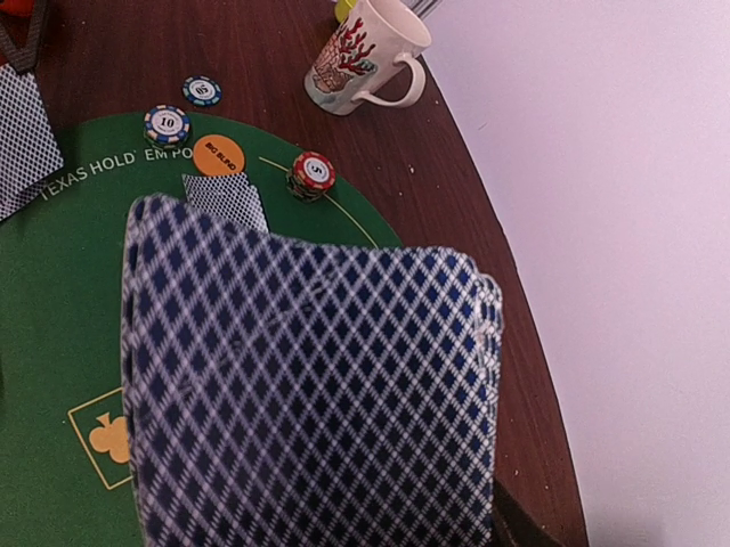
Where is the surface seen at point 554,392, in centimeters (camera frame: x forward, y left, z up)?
(53.0, -28.4, -18.8)

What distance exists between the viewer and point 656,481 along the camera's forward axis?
0.409 metres

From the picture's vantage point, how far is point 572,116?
19.53 inches

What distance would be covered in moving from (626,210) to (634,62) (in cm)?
21.9

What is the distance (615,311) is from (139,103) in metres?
0.622

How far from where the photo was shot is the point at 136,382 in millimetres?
39

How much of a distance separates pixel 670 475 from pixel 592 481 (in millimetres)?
131

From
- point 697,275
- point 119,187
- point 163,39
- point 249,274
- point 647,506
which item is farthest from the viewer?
point 647,506

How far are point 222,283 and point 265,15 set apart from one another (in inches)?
20.91

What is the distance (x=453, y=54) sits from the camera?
639mm

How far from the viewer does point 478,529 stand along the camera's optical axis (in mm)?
60

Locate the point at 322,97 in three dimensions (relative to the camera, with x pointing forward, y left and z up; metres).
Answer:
(0.415, 0.056, 0.200)

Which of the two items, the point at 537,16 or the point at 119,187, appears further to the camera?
the point at 537,16

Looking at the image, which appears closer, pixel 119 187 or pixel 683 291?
pixel 119 187

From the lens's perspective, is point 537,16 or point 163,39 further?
point 537,16

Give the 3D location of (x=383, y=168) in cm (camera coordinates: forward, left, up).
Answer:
(45.8, -1.6, 12.4)

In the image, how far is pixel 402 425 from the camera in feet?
0.200

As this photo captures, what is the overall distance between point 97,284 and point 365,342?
0.243m

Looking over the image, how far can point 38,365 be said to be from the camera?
0.576 feet

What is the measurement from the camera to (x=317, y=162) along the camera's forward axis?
34.5cm

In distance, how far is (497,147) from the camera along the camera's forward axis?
0.596 m

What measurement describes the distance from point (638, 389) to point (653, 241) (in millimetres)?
210

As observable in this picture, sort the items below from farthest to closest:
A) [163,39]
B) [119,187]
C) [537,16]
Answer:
[537,16], [163,39], [119,187]
